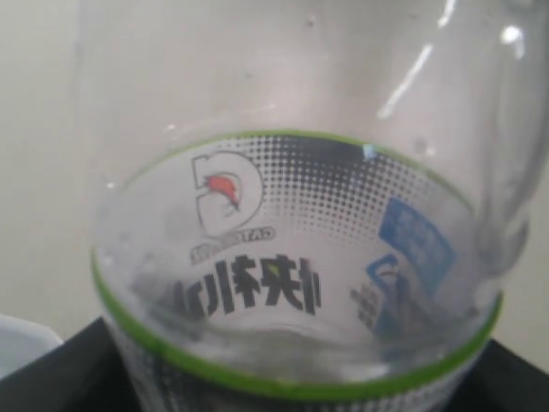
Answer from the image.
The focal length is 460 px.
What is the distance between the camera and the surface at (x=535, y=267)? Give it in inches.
8.8
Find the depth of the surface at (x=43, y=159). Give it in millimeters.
285
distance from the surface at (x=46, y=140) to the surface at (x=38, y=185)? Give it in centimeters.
4.1
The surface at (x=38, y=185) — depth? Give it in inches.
10.6
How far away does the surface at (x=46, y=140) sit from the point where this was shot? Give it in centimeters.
29.8
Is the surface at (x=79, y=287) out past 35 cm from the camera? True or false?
False
